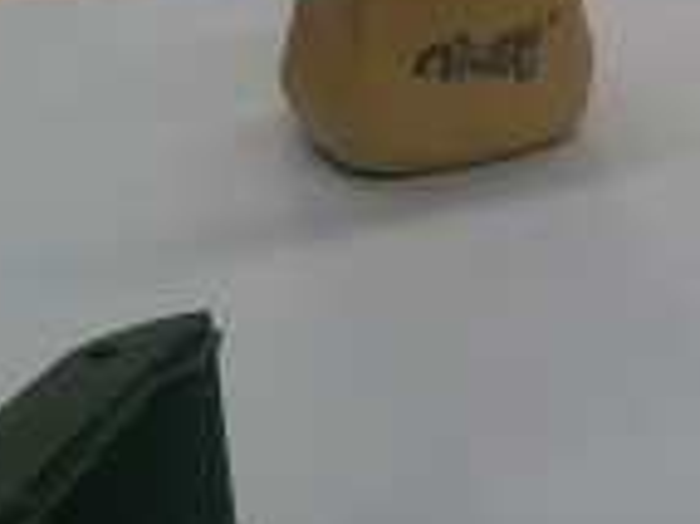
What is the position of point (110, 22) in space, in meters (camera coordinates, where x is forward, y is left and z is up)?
(0.393, 0.078, 0.081)

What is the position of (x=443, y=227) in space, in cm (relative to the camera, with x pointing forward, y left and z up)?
(26.4, -2.4, 0.8)

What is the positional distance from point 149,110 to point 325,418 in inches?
5.96

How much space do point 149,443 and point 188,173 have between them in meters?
0.215

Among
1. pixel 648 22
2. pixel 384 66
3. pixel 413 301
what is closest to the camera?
pixel 413 301

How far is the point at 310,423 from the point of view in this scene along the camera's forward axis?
0.210m

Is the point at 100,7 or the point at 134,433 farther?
the point at 100,7

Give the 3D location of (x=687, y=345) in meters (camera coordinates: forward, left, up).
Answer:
(0.218, -0.072, -0.017)

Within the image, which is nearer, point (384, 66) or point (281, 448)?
point (281, 448)

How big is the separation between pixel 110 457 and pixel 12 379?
15.7cm

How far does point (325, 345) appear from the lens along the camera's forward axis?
9.07 inches

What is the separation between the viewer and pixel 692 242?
0.249 m

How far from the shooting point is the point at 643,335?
0.726 ft

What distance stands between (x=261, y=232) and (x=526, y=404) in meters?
0.090

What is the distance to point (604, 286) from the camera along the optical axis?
23.7 cm

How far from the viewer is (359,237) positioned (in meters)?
0.263

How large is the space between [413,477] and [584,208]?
0.101 m

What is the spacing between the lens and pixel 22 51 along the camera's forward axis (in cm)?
37.6

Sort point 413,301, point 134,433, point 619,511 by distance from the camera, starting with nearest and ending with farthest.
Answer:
1. point 134,433
2. point 619,511
3. point 413,301

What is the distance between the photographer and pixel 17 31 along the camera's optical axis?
1.280ft

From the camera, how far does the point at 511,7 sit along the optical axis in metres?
0.262

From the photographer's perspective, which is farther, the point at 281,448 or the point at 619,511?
the point at 281,448

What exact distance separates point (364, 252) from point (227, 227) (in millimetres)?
36
